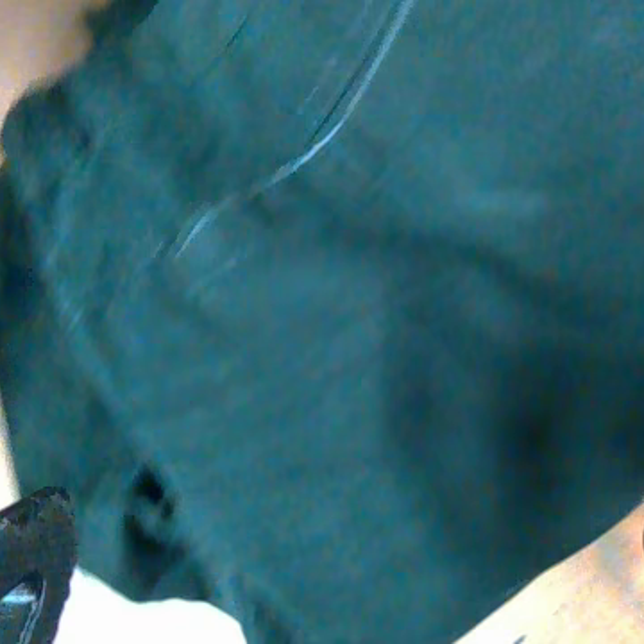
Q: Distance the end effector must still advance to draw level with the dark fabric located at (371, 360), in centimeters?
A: 7.6 centimeters
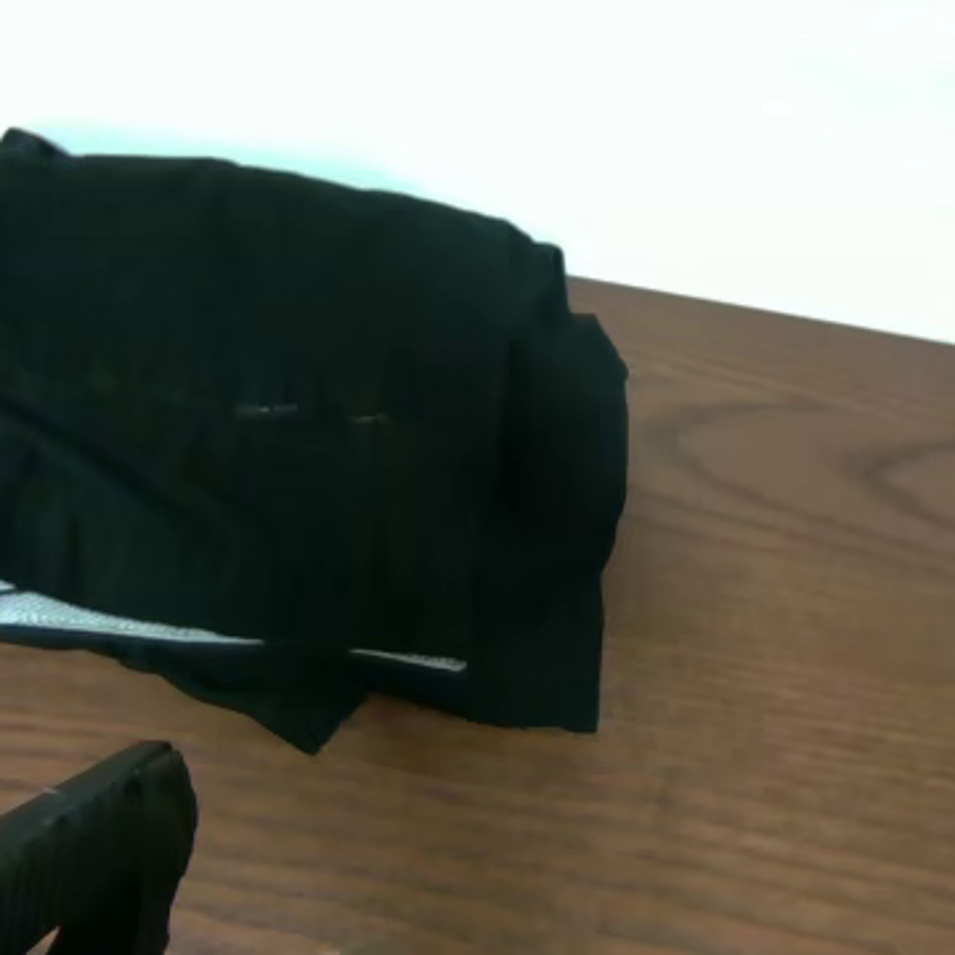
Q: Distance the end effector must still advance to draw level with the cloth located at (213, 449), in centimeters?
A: 24.6 centimeters
